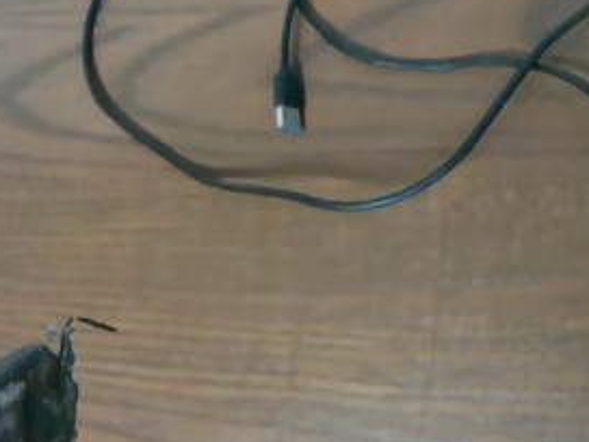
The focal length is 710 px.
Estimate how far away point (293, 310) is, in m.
0.341
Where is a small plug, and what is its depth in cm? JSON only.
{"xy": [289, 89], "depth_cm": 36.8}
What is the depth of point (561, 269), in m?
0.308
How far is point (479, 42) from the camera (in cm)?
35.2
